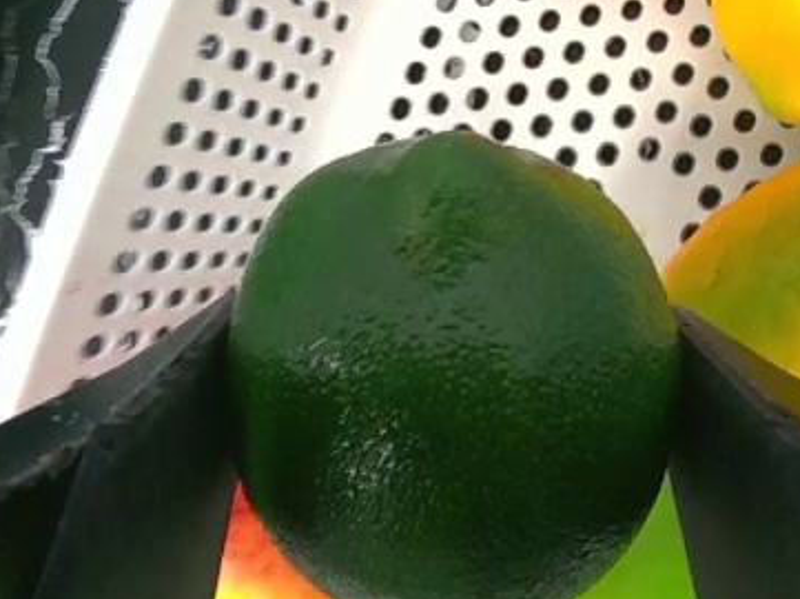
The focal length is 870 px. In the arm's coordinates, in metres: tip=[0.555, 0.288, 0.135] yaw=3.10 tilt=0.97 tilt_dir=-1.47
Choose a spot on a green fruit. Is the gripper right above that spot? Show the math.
Green fruit: at (457, 351)
Going straight down, the gripper lands at: (452, 324)
Offset right in the picture ≈ 0.010 m
Offset up in the picture ≈ -0.002 m
Picture right, in the arm's axes = (cos(yaw), sin(yaw)) = (cos(3.10), sin(3.10)) = (-0.999, 0.042)
Picture up, in the arm's axes = (-sin(yaw), cos(yaw)) = (-0.042, -0.999)
Move = offset right × picture right + offset up × picture up = 0.010 × (-0.999, 0.042) + (-0.002) × (-0.042, -0.999) = (-0.010, 0.002) m
New position = tip + move = (0.555, 0.288) + (-0.010, 0.002) = (0.545, 0.290) m
Distance to move = √((-0.010)² + 0.002²) = 0.010 m
Lined up (within 0.02 m)? 0.010 < 0.02, so yes
